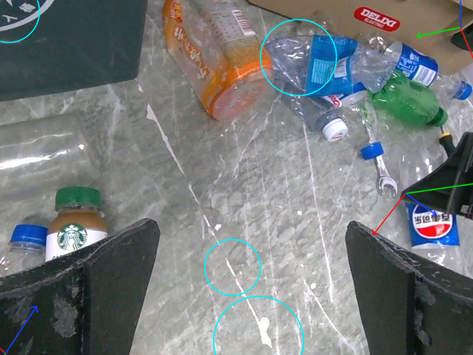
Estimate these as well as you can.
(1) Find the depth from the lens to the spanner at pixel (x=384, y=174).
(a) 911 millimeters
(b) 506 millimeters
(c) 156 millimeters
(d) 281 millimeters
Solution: (b) 506 millimeters
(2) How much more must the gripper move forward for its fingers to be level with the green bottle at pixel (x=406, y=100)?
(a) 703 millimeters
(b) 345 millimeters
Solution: (b) 345 millimeters
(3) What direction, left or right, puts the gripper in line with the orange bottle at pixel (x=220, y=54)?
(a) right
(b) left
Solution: (b) left
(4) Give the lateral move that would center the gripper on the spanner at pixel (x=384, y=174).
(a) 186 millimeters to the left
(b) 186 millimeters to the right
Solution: (b) 186 millimeters to the right
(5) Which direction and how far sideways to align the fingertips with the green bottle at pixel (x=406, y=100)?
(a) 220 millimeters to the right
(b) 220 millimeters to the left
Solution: (a) 220 millimeters to the right
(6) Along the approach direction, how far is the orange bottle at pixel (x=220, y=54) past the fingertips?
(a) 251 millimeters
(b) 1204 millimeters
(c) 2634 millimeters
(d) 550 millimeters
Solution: (a) 251 millimeters
